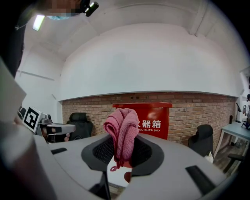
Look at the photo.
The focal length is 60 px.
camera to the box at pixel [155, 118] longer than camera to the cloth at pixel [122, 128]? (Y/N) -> Y
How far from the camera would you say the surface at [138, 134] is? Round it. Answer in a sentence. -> The distance from the camera to the surface at [138, 134] comes out to 9 cm.
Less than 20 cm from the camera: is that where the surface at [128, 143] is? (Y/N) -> Y
